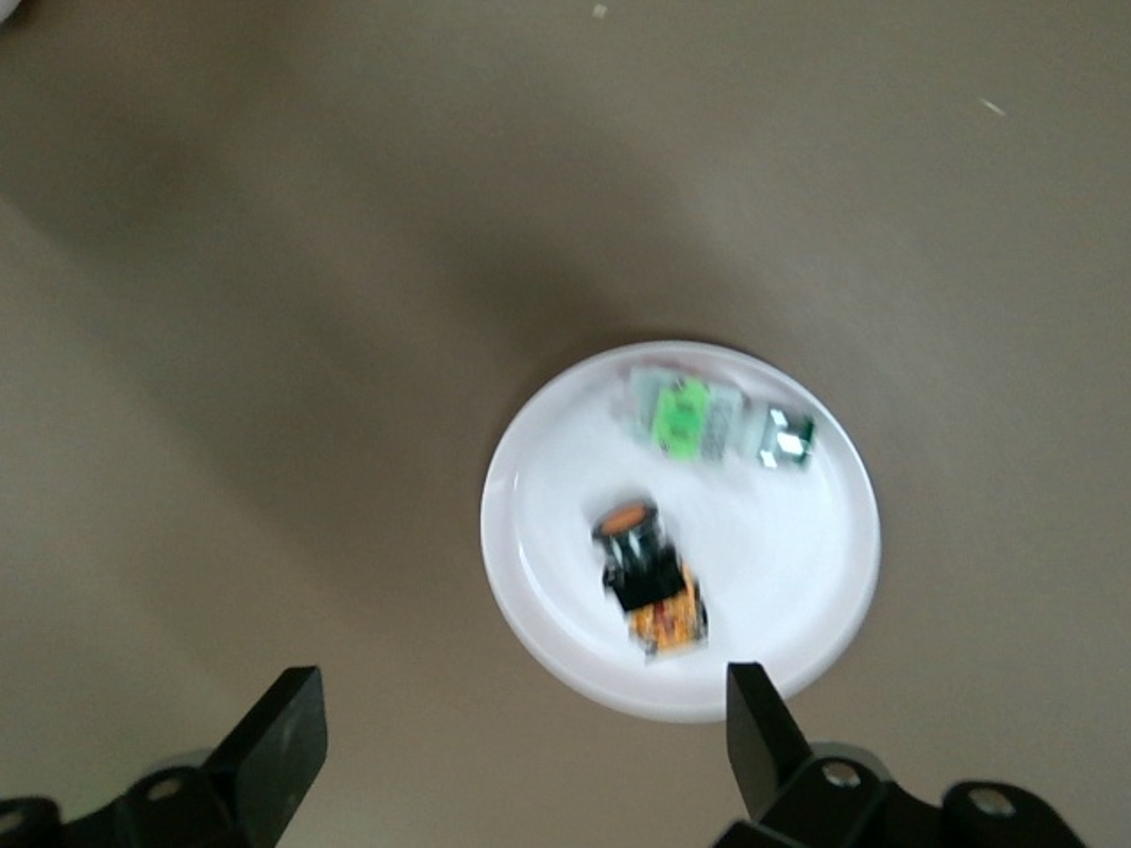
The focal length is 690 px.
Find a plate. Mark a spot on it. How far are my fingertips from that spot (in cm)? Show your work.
Where the fingertips would meet: pixel (524, 675), depth ≈ 16.4 cm
Plate: pixel (780, 546), depth ≈ 32.8 cm
Ahead = object depth − fingertip depth = 32.8 − 16.4 = 16.4 cm
Right of the fingertips ≈ 11.2 cm
Down from the fingertips ≈ -0.2 cm
Distance = √(ahead² + right² + down²) = √(16.4² + 11.2² + (-0.2)²) = 19.9 cm
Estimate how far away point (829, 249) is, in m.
0.30
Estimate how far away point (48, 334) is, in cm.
38.6
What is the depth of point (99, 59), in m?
0.34
